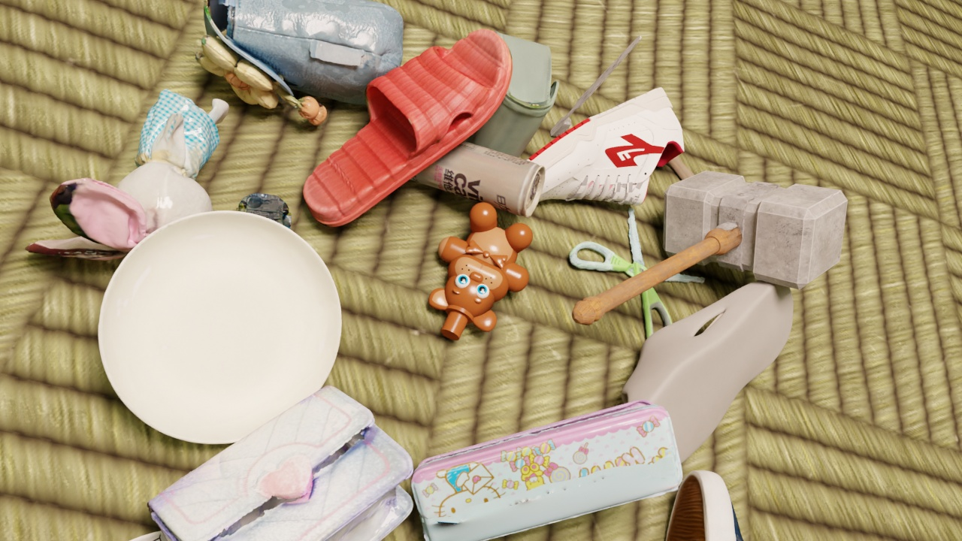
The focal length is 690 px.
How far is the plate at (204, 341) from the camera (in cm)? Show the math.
Edges: (97, 326), (342, 326)
Actual size parallel to the image plane ≈ 19.6 cm
Size in pixels = 342 − 97 = 245 px
Distance from the camera = focal length × actual size ÷ size in pixels = 690 × 19.6 ÷ 245 = 55.2 cm
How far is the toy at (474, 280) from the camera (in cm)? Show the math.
Edges: (527, 225), (442, 334)
Actual size parallel to the image plane ≈ 13.3 cm
Size in pixels = √((527 − 442)² + (334 − 225)²) = 138 px
Distance from the camera = focal length × actual size ÷ size in pixels = 690 × 13.3 ÷ 138 = 66.5 cm
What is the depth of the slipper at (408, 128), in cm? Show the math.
Edges: (302, 193), (508, 46)
Actual size parallel to the image plane ≈ 23.5 cm
Size in pixels = √((508 − 302)² + (193 − 46)²) = 253 px
Distance from the camera = focal length × actual size ÷ size in pixels = 690 × 23.5 ÷ 253 = 64.1 cm
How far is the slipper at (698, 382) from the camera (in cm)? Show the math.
Edges: (789, 289), (672, 426)
Actual size parallel to the image plane ≈ 18.1 cm
Size in pixels = √((789 − 672)² + (426 − 289)²) = 180 px
Distance from the camera = focal length × actual size ÷ size in pixels = 690 × 18.1 ÷ 180 = 69.4 cm
